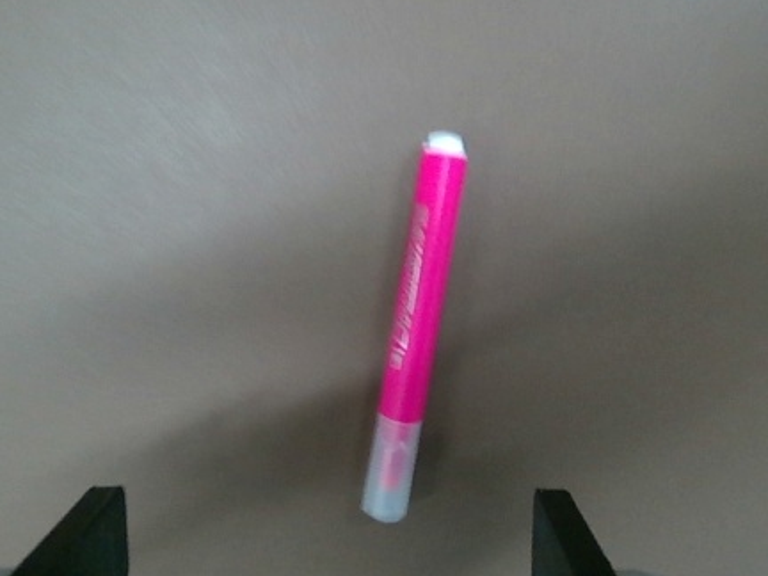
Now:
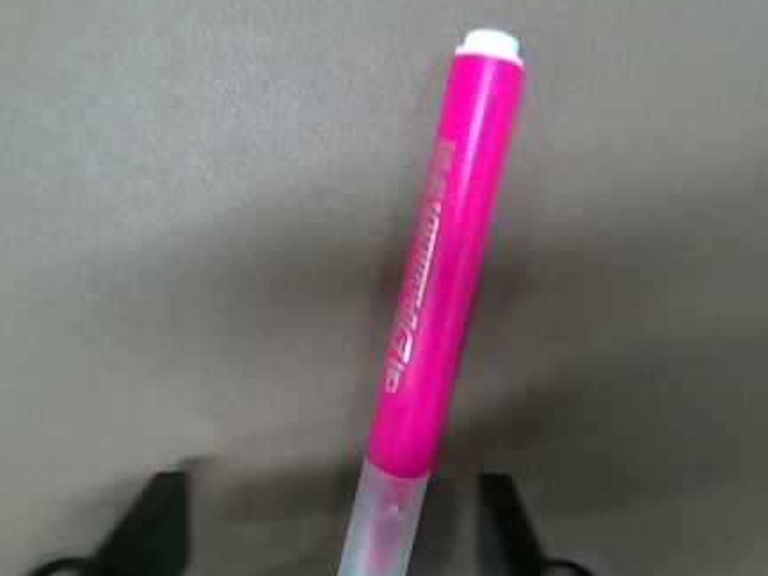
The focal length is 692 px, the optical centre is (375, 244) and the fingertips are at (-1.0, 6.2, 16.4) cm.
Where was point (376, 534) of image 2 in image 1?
[389, 462]
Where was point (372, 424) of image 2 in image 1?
[387, 387]
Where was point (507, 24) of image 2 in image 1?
[454, 126]
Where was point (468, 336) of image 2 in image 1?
[443, 333]
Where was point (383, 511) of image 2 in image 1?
[394, 446]
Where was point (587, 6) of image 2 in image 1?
[505, 113]
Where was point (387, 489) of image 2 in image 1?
[397, 432]
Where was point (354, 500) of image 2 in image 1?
[373, 439]
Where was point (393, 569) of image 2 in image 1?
[401, 485]
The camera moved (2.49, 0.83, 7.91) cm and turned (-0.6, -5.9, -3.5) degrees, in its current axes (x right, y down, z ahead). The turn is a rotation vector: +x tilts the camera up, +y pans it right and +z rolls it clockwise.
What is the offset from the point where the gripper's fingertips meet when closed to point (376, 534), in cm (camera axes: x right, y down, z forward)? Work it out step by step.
In image 1: (389, 462)
Lens distortion: small
Corrected for the turn = (389, 462) rotated by (0.6, 5.9, 3.5) degrees = (447, 458)
Disparity in y = 458 - 534 = -76 px
Pixels from centre = 458 - 244 = 214 px
Depth = (focal length * move down - pixels from centre * move ahead) / disparity = (692 * 0.83 - 214 * 7.91) / (-76) = (574.36 - 1692.74) / (-76) = -1118.38 / (-76) = 14.7 cm
Right of the camera = (x - centre x) * depth / focal length = (376 - 375) * 14.7 / 692 = 0.0 cm
Down from the camera = (y - centre y) * depth / focal length = (534 - 244) * 14.7 / 692 = 6.2 cm
From the fingertips = (right, down, depth) - fingertips = (0.0, 6.2, 14.7) - (-1.0, 6.2, 16.4) = (1.0, 0.0, -1.7) cm
Between the fingers? yes
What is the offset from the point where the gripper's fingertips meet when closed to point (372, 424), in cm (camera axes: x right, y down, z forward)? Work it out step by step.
In image 1: (387, 387)
Lens distortion: small
Corrected for the turn = (387, 387) rotated by (0.6, 5.9, 3.5) degrees = (450, 383)
Disparity in x = 450 - 372 = 78 px
Pixels from centre = 450 - 375 = 75 px
Depth = (focal length * move right - pixels from centre * move ahead) / disparity = (692 * 2.49 - 75 * 7.91) / 78 = (1723.08 - 593.25) / 78 = 1129.83 / 78 = 14.5 cm
Right of the camera = (x - centre x) * depth / focal length = (372 - 375) * 14.5 / 692 = -0.1 cm
Down from the camera = (y - centre y) * depth / focal length = (424 - 244) * 14.5 / 692 = 3.8 cm
From the fingertips = (right, down, depth) - fingertips = (-0.1, 3.8, 14.5) - (-1.0, 6.2, 16.4) = (0.9, -2.4, -1.9) cm
Between the fingers? no
